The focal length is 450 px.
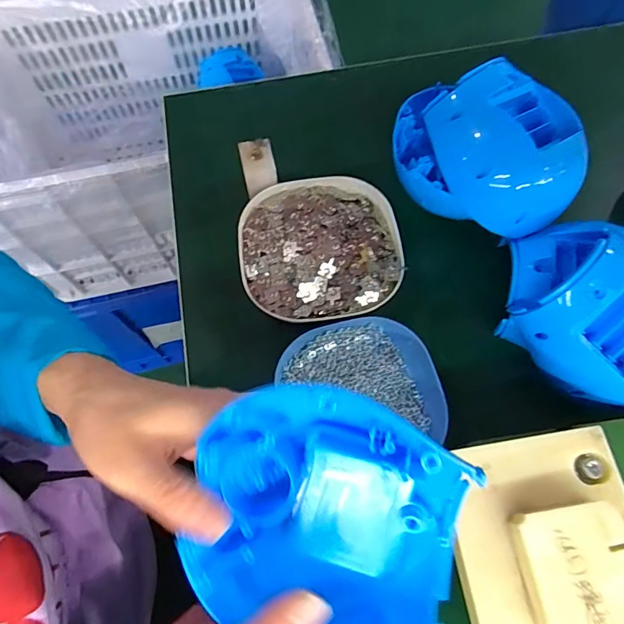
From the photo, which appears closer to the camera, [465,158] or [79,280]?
[465,158]

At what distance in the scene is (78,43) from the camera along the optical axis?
2.428 feet

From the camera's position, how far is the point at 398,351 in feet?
1.269

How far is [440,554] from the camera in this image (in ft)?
0.776

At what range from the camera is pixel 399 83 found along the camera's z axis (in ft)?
1.627

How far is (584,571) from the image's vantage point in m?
0.244

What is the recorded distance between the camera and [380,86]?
19.70 inches

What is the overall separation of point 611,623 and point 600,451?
9.5 cm

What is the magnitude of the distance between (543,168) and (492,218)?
0.055 meters

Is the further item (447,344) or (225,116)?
(225,116)

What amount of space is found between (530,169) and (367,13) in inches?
69.38

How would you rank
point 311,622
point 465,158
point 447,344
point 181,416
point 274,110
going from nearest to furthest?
point 311,622 → point 181,416 → point 465,158 → point 447,344 → point 274,110

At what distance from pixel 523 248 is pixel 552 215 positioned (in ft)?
0.118

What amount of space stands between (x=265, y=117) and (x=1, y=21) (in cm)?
51.2

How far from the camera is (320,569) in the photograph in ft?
0.817

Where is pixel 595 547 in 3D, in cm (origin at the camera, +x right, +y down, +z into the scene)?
(15.6, 13.0, 24.8)

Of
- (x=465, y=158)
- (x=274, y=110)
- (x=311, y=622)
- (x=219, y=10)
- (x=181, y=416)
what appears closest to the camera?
(x=311, y=622)

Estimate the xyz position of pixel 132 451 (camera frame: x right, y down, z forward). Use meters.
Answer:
(-0.091, 0.070, 0.226)

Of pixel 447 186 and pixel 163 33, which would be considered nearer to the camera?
pixel 447 186

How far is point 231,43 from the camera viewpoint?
807mm

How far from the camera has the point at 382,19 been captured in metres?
1.772

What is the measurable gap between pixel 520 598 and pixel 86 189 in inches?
23.57

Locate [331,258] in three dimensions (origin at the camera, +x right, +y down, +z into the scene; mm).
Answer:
(17, -47, 395)
